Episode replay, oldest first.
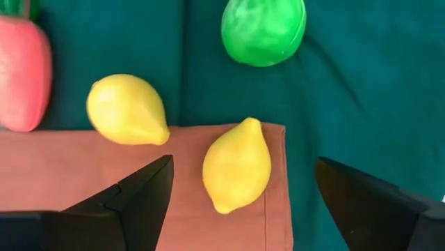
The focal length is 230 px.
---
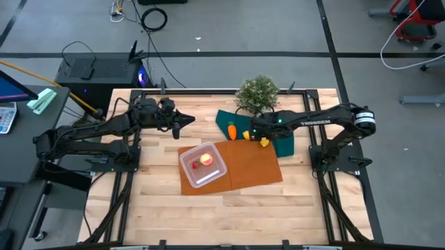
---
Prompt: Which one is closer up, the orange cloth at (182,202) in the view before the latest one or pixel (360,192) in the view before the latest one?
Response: pixel (360,192) in the view before the latest one

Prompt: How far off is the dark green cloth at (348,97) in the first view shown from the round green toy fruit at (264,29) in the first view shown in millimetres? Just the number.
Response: 81

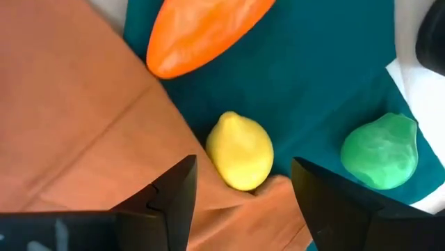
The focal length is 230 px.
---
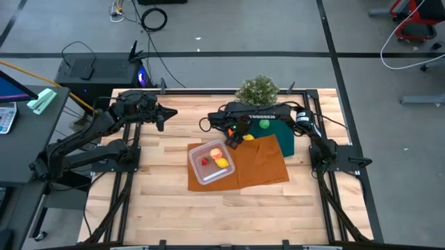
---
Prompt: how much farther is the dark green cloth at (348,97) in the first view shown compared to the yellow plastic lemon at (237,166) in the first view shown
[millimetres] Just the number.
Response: 23

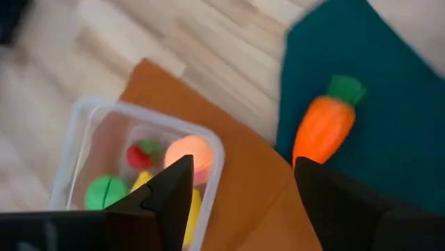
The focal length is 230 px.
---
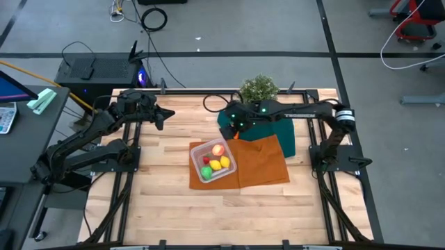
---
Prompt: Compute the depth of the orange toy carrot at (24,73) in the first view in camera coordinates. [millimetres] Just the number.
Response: 140

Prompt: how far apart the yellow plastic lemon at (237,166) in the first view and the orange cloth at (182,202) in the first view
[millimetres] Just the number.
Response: 58

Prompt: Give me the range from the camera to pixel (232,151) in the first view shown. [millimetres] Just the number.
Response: 137

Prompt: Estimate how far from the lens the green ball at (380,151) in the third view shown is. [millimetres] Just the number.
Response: 158

